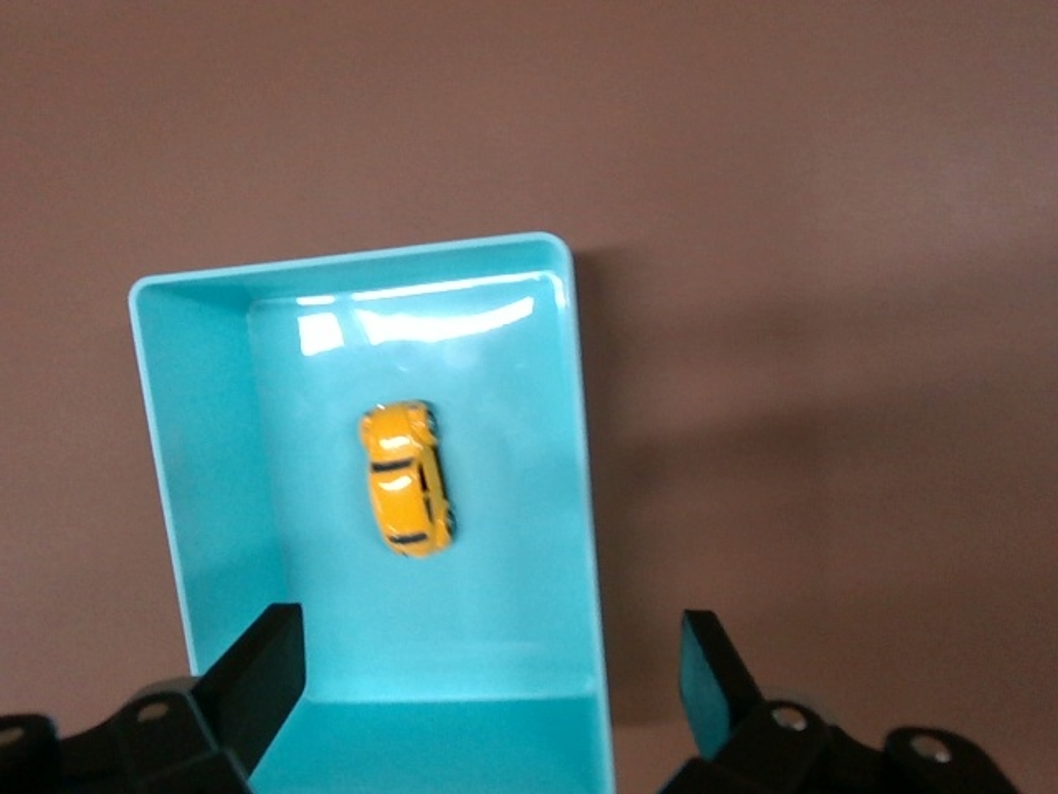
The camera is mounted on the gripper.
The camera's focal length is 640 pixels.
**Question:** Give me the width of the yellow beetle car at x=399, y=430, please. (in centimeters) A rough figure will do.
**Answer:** 5 cm

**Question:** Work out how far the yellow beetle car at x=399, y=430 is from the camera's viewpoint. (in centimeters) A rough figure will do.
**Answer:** 42 cm

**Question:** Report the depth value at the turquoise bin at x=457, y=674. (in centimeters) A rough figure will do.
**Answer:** 46 cm

